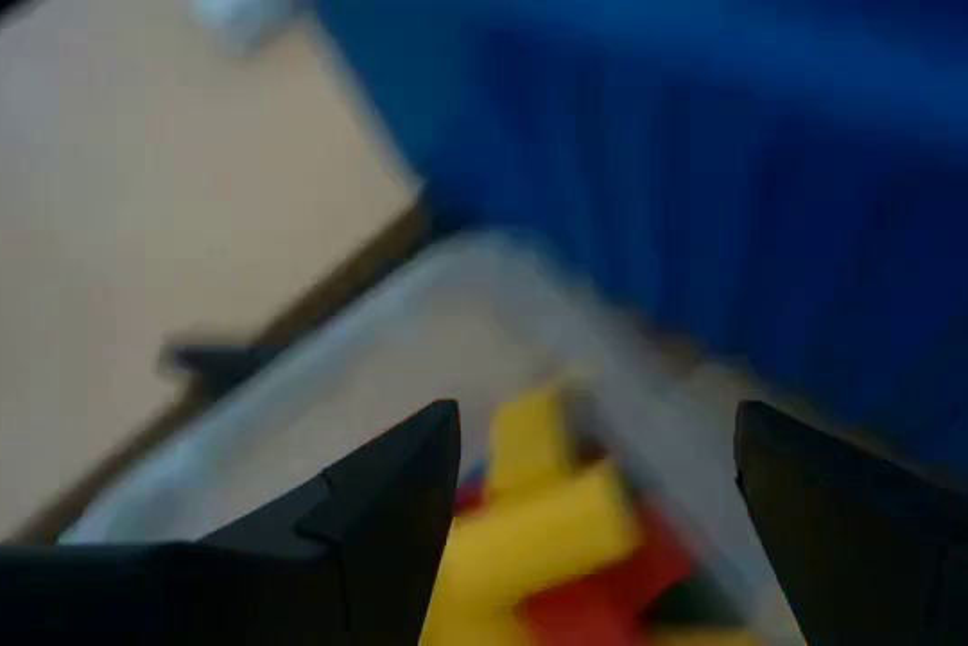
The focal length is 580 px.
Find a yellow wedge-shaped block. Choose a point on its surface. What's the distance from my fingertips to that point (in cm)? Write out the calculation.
Where the fingertips would meet: at (604, 429), depth: about 11.0 cm
Yellow wedge-shaped block: at (536, 541), depth: about 18.5 cm
Ahead = object depth - fingertip depth = 18.5 - 11.0 = 7.5 cm
Right of the fingertips: about -1.5 cm
Down from the fingertips: about 4.9 cm
Straight-line distance = sqrt(ahead^2 + right^2 + down^2) = sqrt(7.5^2 + (-1.5)^2 + 4.9^2) = 9.1 cm
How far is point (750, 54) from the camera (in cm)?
11.1
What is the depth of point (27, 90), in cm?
63.1
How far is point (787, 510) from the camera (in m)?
0.09
